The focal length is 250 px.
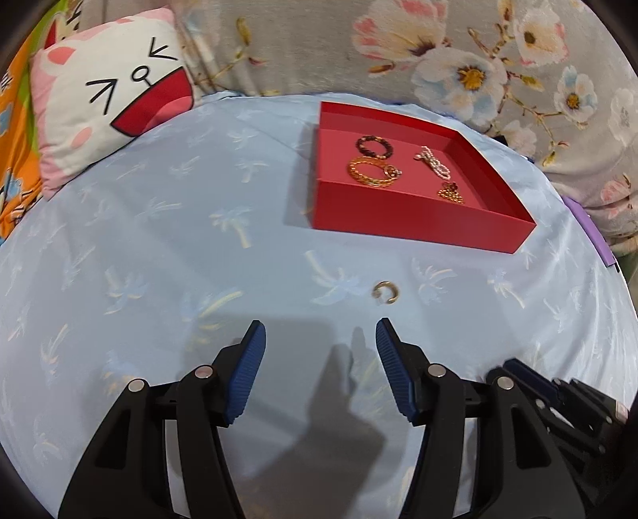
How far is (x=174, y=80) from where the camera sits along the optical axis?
306mm

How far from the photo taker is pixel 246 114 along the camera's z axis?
0.345m

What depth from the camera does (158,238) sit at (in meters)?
0.179

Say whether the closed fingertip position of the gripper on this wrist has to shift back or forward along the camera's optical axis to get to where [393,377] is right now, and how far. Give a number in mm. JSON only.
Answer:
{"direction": "back", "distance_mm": 44}

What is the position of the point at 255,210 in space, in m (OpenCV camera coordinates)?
(-0.058, -0.044, 0.214)

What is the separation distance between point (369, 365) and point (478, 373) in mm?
85

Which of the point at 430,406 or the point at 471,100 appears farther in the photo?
the point at 471,100

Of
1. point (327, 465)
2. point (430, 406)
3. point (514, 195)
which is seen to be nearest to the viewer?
point (430, 406)

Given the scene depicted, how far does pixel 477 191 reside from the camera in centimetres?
29.5

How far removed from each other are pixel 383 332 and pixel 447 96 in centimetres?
54.6

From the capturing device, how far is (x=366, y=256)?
19.4 centimetres

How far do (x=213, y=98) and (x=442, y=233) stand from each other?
53.3 cm

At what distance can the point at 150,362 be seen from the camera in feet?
0.381

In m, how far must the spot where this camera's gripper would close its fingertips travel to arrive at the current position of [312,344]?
0.021

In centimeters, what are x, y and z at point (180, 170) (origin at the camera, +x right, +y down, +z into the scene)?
(-16.9, -10.8, 25.0)

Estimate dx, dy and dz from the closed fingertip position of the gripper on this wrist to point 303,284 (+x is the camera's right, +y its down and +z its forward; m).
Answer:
(-0.011, -0.017, 0.039)

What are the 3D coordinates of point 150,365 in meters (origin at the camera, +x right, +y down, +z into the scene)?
(-0.104, 0.066, 0.115)

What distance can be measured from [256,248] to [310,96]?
15.74 inches

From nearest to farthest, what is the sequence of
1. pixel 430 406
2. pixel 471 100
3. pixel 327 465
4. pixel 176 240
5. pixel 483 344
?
pixel 430 406 → pixel 327 465 → pixel 483 344 → pixel 176 240 → pixel 471 100

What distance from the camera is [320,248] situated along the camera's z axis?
0.636 feet

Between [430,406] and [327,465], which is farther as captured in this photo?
[327,465]

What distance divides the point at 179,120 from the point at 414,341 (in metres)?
0.466

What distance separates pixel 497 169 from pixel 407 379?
466 mm

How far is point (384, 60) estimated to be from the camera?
36.0 cm

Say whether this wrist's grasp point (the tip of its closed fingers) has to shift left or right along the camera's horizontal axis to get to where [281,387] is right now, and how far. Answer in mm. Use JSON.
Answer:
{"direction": "left", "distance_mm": 21}

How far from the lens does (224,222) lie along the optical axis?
20.1cm

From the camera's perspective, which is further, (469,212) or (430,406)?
(469,212)
